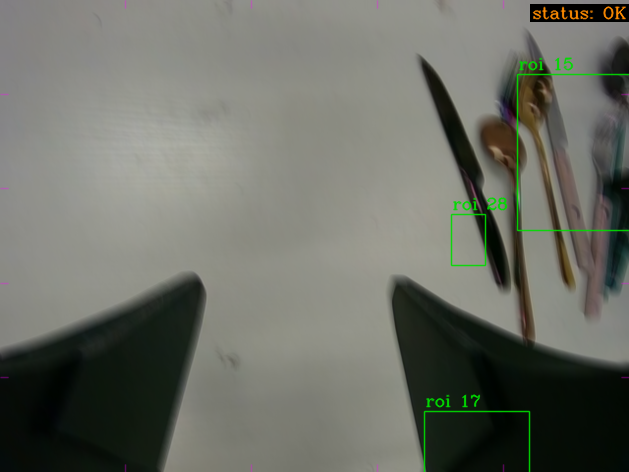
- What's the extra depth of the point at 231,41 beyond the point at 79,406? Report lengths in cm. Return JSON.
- {"result_cm": 22.5}
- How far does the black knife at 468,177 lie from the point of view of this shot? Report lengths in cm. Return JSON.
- {"result_cm": 33.7}
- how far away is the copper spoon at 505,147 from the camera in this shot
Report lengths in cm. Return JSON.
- {"result_cm": 33.7}
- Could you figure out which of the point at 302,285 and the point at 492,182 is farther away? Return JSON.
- {"result": "point at 492,182"}
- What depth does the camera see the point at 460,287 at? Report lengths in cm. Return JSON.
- {"result_cm": 33.3}
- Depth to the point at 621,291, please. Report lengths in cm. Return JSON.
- {"result_cm": 37.5}
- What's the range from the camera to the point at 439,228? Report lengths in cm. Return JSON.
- {"result_cm": 33.1}
